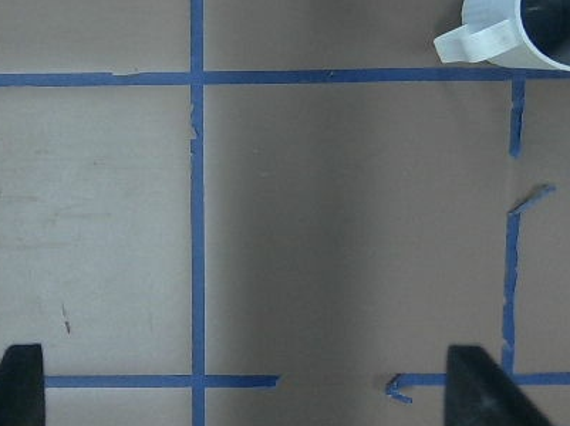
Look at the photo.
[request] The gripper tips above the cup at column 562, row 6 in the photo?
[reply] no
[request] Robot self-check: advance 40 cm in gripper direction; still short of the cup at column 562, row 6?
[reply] no
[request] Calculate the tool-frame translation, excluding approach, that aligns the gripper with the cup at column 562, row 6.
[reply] 10.2 in right / 4.2 in up
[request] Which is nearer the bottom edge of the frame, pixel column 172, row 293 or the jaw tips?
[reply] the jaw tips
